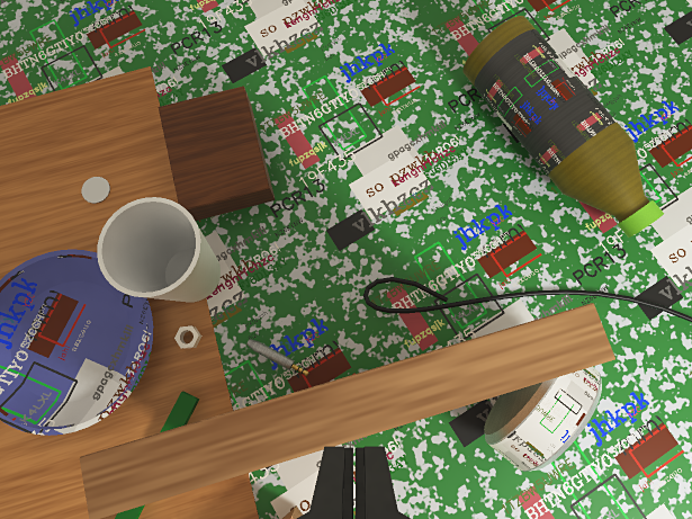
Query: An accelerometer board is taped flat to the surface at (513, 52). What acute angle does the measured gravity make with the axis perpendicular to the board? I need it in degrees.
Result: 17
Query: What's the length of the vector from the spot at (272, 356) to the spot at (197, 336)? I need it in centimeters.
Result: 5.9
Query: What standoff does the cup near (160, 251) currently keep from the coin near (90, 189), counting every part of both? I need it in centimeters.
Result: 7.4
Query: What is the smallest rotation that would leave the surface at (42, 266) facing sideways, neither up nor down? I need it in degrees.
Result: 49
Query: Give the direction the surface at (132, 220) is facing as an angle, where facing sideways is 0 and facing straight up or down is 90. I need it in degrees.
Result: 6
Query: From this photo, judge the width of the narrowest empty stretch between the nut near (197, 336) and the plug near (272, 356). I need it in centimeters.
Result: 3.6
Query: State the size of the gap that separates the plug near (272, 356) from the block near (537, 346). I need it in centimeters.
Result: 1.1
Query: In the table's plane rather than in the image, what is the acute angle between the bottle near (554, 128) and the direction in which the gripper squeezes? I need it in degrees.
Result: 55
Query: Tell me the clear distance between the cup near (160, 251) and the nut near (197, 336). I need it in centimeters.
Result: 1.8
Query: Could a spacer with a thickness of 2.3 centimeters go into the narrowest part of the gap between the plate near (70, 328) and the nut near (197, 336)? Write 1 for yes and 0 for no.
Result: 0
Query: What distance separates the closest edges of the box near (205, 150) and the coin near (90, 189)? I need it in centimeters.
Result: 5.8
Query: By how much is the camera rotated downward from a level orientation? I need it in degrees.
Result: 78
